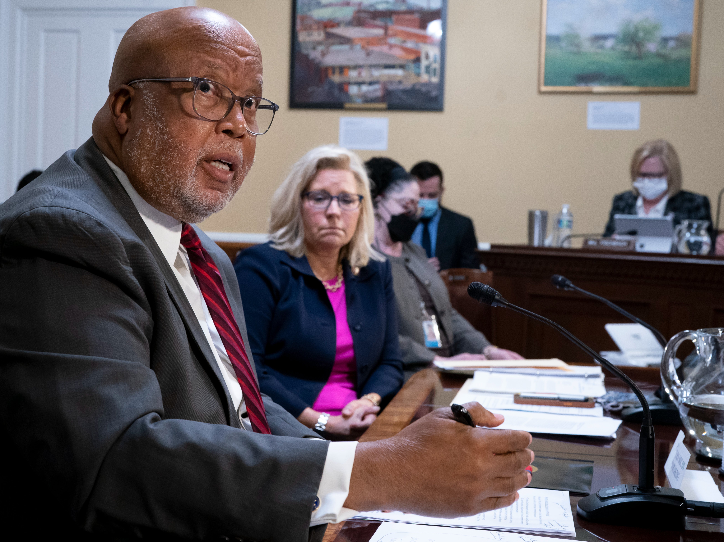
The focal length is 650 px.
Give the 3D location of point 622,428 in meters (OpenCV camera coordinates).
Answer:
(0.59, 0.36, 1.47)

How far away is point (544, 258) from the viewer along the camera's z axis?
3482 mm

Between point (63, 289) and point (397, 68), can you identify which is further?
point (397, 68)

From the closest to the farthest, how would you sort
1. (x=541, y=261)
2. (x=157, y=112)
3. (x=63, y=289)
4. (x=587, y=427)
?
(x=63, y=289) → (x=157, y=112) → (x=587, y=427) → (x=541, y=261)

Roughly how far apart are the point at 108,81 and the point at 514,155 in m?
3.05

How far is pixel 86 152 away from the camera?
3.52ft

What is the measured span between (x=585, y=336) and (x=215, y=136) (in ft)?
8.86

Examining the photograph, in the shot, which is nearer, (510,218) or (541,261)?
(541,261)

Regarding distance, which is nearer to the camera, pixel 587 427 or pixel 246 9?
pixel 587 427

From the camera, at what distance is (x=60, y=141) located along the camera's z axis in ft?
16.8

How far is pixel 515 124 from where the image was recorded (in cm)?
516

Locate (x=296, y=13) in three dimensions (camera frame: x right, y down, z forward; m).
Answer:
(-0.54, -2.12, 5.36)

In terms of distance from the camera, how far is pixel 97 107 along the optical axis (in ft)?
16.5

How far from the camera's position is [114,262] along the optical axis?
0.86 meters

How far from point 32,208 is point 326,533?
60 cm

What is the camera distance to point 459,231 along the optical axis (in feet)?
15.7

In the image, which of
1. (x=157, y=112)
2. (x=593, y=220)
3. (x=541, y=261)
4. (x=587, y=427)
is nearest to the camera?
(x=157, y=112)

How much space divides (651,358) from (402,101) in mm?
3436

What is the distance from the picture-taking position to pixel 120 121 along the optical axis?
1.11m

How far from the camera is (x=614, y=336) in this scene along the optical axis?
8.04 ft

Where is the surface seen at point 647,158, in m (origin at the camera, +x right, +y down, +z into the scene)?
(1.96, -0.77, 4.49)

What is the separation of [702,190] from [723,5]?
4.39 feet

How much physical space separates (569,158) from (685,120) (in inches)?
33.9
